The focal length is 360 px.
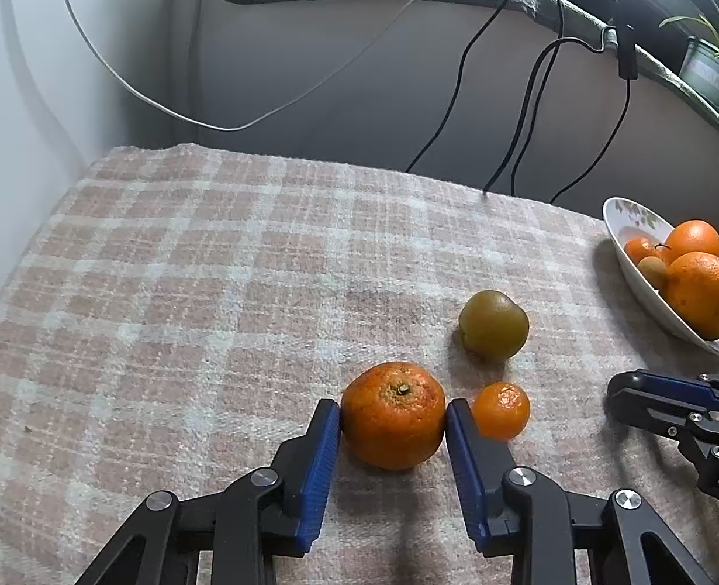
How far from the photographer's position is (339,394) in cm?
14.1

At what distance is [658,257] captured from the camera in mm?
204

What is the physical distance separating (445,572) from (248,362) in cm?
11.2

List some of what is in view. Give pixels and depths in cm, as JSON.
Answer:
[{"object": "checked cloth", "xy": [179, 303], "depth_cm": 15.5}, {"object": "large tangerine", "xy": [393, 415], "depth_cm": 10.8}, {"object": "green-brown fruit", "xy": [493, 324], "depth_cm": 14.7}, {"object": "small mandarin", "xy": [501, 411], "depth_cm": 12.4}]

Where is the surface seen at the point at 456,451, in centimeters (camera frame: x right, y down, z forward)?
(2.7, 4.6, 9.4)

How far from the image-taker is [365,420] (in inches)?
4.33

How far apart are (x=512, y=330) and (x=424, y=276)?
6.0 cm

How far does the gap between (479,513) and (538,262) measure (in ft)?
0.64

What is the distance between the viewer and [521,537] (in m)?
0.06

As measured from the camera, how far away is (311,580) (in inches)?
3.50

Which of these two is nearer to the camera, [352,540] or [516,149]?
[352,540]

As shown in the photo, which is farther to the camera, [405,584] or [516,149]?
[516,149]

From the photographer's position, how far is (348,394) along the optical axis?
0.392 feet

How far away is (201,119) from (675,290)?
486 mm

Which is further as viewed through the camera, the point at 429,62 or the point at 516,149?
the point at 516,149

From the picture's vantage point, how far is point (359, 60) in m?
0.32

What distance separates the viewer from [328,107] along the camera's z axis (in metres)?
0.36

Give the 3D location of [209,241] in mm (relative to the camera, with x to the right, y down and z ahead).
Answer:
(-82, -28, 184)
